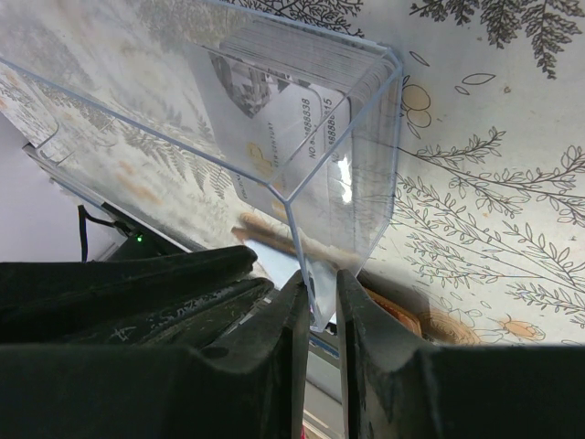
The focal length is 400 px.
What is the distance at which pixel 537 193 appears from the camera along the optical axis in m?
0.122

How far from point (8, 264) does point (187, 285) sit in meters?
0.051

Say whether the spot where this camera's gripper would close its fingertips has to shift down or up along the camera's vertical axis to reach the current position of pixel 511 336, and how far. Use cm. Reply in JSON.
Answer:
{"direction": "down", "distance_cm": 4.1}

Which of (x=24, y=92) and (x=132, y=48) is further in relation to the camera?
(x=24, y=92)

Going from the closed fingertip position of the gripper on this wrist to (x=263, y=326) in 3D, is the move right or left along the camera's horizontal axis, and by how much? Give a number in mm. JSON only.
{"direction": "left", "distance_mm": 18}

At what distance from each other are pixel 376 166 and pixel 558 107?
0.197 ft

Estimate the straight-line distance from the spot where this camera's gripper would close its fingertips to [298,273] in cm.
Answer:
1.3

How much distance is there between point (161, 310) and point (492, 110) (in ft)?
0.389

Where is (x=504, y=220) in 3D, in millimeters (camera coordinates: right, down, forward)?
(79, 1, 140)

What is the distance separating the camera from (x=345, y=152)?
0.412 feet

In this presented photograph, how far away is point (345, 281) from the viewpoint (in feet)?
0.415

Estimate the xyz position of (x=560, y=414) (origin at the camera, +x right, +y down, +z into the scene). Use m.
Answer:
(0.021, 0.015, 0.028)

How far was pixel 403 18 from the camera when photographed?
4.23 inches

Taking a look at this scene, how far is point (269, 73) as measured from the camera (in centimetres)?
11.7

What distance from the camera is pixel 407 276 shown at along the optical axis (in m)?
0.217

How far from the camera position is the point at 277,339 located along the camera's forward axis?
0.082 m

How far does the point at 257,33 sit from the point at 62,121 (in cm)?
34.9

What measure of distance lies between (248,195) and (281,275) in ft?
0.253

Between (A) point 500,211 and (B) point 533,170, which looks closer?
(B) point 533,170

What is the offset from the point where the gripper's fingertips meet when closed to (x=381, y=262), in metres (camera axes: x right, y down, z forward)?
(0.039, 0.004, 0.073)

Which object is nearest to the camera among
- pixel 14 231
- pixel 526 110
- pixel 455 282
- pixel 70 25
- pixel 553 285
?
pixel 526 110

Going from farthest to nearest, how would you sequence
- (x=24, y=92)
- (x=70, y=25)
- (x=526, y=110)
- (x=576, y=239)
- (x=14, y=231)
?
(x=14, y=231), (x=24, y=92), (x=70, y=25), (x=576, y=239), (x=526, y=110)

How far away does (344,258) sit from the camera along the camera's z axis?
0.171 metres

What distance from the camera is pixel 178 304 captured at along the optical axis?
13.5cm

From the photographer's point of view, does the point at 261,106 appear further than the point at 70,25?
No

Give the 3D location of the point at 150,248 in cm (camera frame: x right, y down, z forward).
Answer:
(-18.6, 3.8, 53.9)
